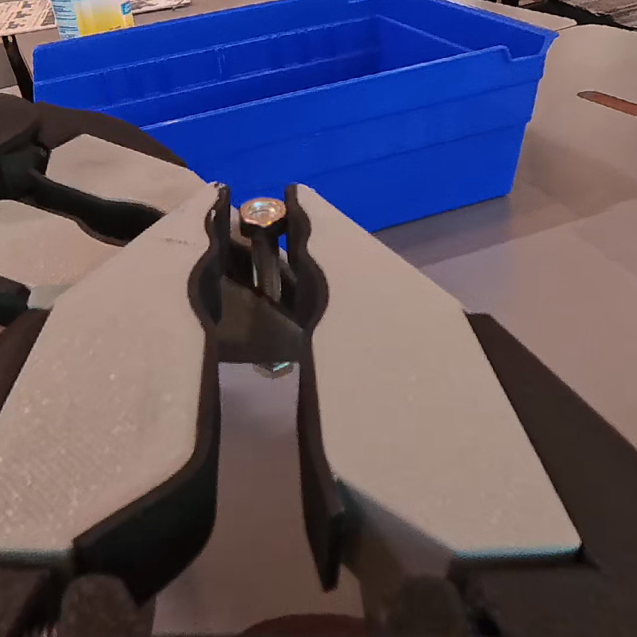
Operator: Depth of the empty blue bin at pixel x=323, y=147 from the viewer?
Robot: 0.334 m.
Operator: By what amount is the point at x=353, y=26 deeper than the point at x=177, y=333?
Robot: 0.415 m.
Operator: What is the distance between the camera and the point at x=29, y=362?
Robot: 0.083 m.
Operator: The point at x=210, y=467 and the point at x=347, y=248: how much farther off is the second one?
Robot: 0.033 m.
Operator: what is distance of the point at x=116, y=382 to the camera
Robot: 0.082 m.
Operator: what is distance of the point at x=60, y=473 to the camera
Robot: 0.071 m.
